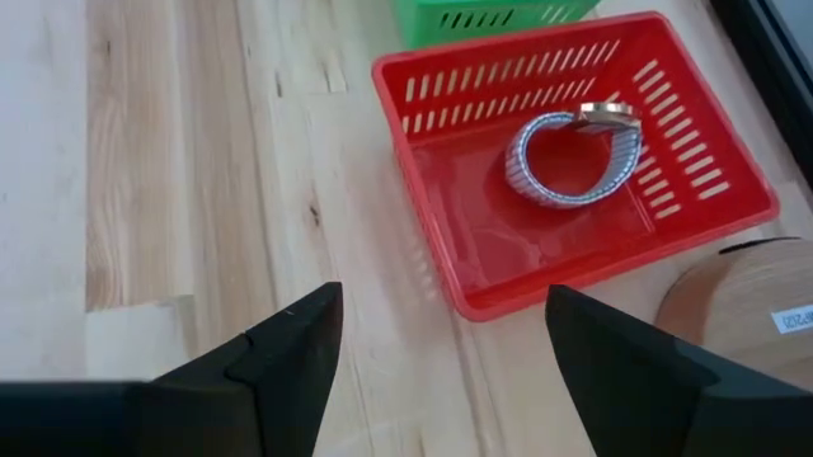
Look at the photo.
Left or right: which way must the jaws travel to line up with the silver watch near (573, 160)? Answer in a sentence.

The silver watch near (573, 160) lies to the gripper's right.

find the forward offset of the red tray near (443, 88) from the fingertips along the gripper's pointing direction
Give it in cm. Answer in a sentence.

Only counting the approach direction, the red tray near (443, 88) is forward of the fingertip plane by 10.9 cm.

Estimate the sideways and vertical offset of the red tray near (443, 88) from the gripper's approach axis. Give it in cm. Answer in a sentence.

The sideways and vertical offset from the gripper's axis to the red tray near (443, 88) is 0.7 cm to the right and 5.0 cm up.

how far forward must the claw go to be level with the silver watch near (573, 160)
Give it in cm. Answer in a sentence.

The gripper's remaining advance to be level with the silver watch near (573, 160) is 13.6 cm.

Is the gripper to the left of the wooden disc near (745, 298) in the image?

yep

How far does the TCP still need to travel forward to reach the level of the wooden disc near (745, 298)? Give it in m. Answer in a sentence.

Measured along the approach axis, the fingertips are short of the wooden disc near (745, 298) by 0.070 m.

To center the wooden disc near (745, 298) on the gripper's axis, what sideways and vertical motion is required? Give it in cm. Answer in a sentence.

To line the gripper up with the wooden disc near (745, 298) in its own frame, it should move 14.4 cm to the right and 4.0 cm down.

